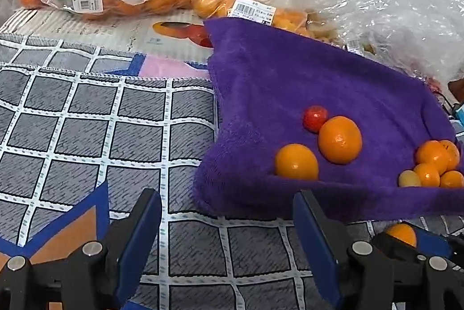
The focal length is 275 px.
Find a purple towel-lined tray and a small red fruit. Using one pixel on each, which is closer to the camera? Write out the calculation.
Purple towel-lined tray: pixel (321, 82), depth ≈ 31.6 cm
Small red fruit: pixel (314, 118), depth ≈ 23.8 cm
Compare the depths: 23.8 < 31.6
Closer to the camera: small red fruit
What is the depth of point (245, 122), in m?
0.17
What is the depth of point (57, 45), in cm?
22.9
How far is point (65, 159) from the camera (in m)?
0.17
